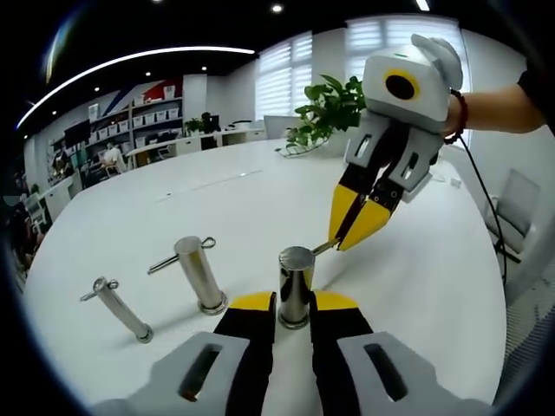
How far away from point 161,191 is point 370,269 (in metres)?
0.450

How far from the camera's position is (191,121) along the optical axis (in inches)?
108.45

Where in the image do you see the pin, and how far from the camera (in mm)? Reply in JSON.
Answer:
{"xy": [295, 281], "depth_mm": 92}

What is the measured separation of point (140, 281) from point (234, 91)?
5.772m

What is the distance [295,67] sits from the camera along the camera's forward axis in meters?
2.771

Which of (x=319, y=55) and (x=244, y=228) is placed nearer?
(x=244, y=228)

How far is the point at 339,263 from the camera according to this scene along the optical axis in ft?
0.592

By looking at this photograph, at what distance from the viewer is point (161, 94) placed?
3.374 metres

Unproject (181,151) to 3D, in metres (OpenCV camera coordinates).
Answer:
(-1.632, -0.913, 2.366)

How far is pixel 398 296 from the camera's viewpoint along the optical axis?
5.33 inches

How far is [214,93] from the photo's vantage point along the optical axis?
14.535 ft

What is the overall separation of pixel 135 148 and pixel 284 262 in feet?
17.859

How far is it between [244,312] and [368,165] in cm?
13.6

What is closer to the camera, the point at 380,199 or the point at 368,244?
the point at 380,199

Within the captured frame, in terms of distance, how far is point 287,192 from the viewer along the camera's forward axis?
349mm

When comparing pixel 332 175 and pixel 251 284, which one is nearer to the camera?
pixel 251 284

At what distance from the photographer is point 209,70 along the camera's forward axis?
396.7 cm

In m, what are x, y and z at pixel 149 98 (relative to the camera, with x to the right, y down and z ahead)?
(-3.724, -3.023, 3.146)
